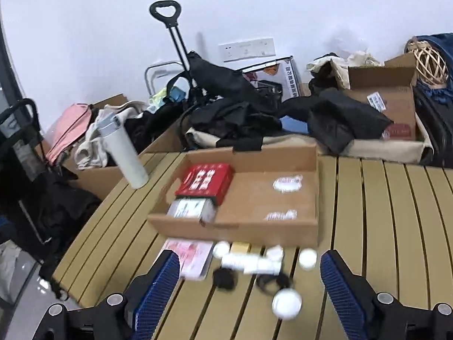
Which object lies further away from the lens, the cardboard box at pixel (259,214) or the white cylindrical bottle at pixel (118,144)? The white cylindrical bottle is further.
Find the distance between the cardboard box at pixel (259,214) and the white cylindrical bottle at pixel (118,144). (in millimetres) That's roughly 397 millimetres.
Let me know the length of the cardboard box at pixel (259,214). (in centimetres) About 33.0 centimetres.
